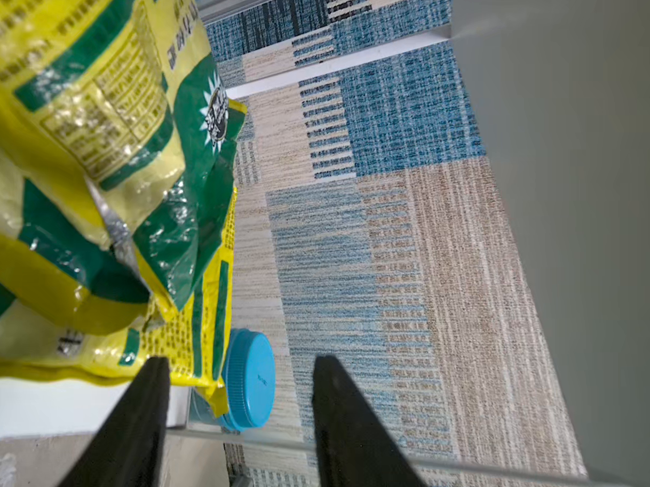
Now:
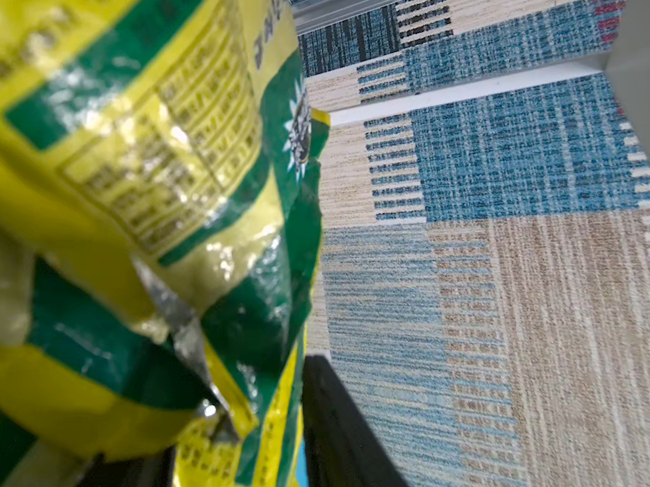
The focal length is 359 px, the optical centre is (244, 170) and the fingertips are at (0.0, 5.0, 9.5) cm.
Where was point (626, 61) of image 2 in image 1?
[455, 28]
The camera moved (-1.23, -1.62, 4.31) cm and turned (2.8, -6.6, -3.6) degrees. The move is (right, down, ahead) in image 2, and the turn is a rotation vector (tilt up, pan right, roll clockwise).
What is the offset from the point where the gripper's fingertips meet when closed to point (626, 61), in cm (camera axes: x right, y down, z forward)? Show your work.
Same point in image 1: (455, 28)
Lens distortion: small
With the camera's turn undone = (455, 28) rotated by (-2.8, 6.6, 3.6) degrees = (519, 53)
Disparity in x = 519 - 626 = -107 px
Pixels from centre = 519 - 244 = 275 px
Depth = (focal length * move right - pixels from centre * move ahead) / disparity = (359 * (-1.23) - 275 * 4.31) / (-107) = (-441.57 - 1185.25) / (-107) = -1626.82 / (-107) = 15.2 cm
Right of the camera: about 16.3 cm
Down from the camera: about -4.3 cm
Offset = (right, down, depth) - fingertips = (16.3, -4.3, 15.2) - (0.0, 5.0, 9.5) = (16.3, -9.3, 5.7) cm
Between the fingers? no
